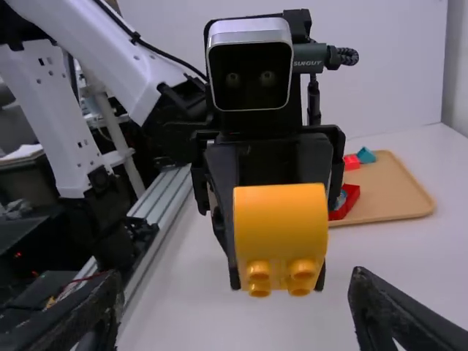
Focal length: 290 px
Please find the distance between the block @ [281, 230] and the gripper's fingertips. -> approximately 23 millimetres
